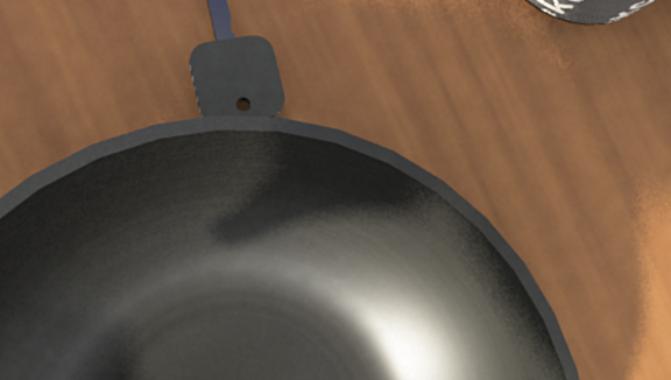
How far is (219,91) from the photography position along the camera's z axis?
15.9 cm

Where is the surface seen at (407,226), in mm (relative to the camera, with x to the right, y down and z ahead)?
(16, 8, 140)

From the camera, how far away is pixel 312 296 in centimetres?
15.6

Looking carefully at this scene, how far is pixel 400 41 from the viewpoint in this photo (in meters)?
0.178

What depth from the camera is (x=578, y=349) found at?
178mm

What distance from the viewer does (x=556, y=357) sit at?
0.433ft

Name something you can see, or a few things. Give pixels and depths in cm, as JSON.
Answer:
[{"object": "bowl", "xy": [220, 319], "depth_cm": 15.0}, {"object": "key", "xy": [232, 57], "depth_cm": 16.2}]

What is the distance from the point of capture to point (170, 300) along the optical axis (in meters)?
0.147

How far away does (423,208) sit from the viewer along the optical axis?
13.5cm

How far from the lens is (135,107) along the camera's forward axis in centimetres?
15.6
